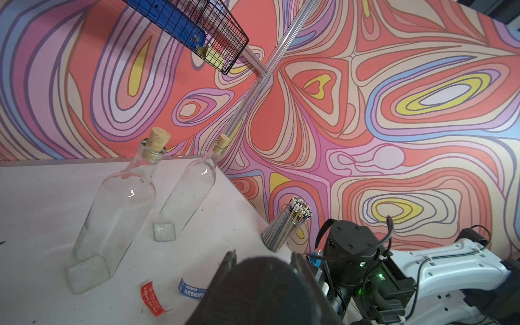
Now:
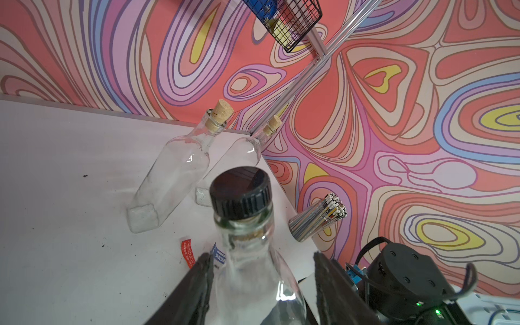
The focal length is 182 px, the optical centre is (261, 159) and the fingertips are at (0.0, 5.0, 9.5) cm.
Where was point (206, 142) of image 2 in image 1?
[148, 173]
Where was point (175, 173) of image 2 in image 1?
[118, 213]
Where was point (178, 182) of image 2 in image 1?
[123, 222]
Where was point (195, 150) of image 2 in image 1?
[136, 183]
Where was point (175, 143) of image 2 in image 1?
[112, 180]
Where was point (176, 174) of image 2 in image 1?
[120, 213]
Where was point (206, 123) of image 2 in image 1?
[143, 154]
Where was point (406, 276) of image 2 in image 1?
[349, 244]
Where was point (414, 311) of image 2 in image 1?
[361, 274]
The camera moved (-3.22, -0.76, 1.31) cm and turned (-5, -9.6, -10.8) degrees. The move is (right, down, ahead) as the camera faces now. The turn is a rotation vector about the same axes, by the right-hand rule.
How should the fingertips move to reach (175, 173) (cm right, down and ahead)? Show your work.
Same point in image 1: (118, 213)
Lens distortion: small
Corrected for the turn = (118, 213) rotated by (5, 9.6, 10.8) degrees = (158, 170)
Shift in x = 158 − 175 = -17 px
Pixels from centre = 158 − 261 = -103 px
Depth = (focal length × move right − pixels from centre × move ahead) / shift = (182 × (-3.22) − (-103) × 1.31) / (-17) = (-586.04 − (-134.93)) / (-17) = -451.11 / (-17) = 26.5 cm
Right of the camera = (x − centre x) × depth / focal length = (175 − 261) × 26.5 / 182 = -12.5 cm
Down from the camera = (y − centre y) × depth / focal length = (173 − 159) × 26.5 / 182 = 2.0 cm
Offset = (right, down, depth) − fingertips = (-12.5, 2.0, 26.5) − (0.0, 5.0, 9.5) = (-12.5, -3.0, 17.0) cm
Between the fingers? no
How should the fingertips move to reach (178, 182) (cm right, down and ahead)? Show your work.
Same point in image 1: (123, 222)
Lens distortion: small
Corrected for the turn = (123, 222) rotated by (5, 9.6, 10.8) degrees = (161, 178)
Shift in x = 161 − 178 = -17 px
Pixels from centre = 161 − 261 = -100 px
Depth = (focal length × move right − pixels from centre × move ahead) / shift = (182 × (-3.22) − (-100) × 1.31) / (-17) = (-586.04 − (-131)) / (-17) = -455.04 / (-17) = 26.8 cm
Right of the camera ≈ -12.2 cm
Down from the camera ≈ 3.2 cm
Offset = (right, down, depth) − fingertips = (-12.2, 3.2, 26.8) − (0.0, 5.0, 9.5) = (-12.2, -1.8, 17.3) cm
Between the fingers? no
